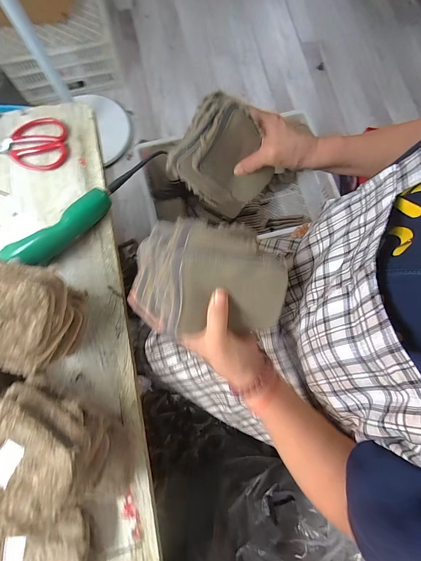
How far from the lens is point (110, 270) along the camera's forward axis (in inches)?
16.57

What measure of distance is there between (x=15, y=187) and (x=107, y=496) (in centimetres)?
50.6

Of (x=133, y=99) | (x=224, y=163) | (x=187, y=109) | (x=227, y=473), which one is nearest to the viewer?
(x=224, y=163)

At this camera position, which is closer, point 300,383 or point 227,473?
point 300,383

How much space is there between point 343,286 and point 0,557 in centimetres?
50.1

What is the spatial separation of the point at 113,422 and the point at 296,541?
0.590m

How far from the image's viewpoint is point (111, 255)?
0.423 metres

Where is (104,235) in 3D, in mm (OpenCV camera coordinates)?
(-181, -77, 434)

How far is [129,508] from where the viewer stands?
1.166ft

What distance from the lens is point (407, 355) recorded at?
16.4cm

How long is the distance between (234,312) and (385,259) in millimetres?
143

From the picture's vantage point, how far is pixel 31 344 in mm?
287

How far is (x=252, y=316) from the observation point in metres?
0.281

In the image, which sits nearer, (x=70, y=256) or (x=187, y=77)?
(x=70, y=256)

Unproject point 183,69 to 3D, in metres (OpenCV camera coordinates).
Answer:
(-0.121, -0.964, 1.162)

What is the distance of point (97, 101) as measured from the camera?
102.0cm

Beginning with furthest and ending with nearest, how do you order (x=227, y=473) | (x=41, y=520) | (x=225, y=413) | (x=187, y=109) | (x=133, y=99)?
(x=133, y=99) > (x=187, y=109) > (x=227, y=473) > (x=225, y=413) > (x=41, y=520)

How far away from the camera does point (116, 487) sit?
327 millimetres

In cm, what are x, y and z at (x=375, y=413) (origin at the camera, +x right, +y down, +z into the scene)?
(12.6, 10.1, 19.4)

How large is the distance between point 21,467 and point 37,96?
4.445ft

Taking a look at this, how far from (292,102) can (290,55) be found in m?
0.177

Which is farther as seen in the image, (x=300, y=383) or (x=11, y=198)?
(x=11, y=198)

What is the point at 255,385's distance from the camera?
27.8 centimetres
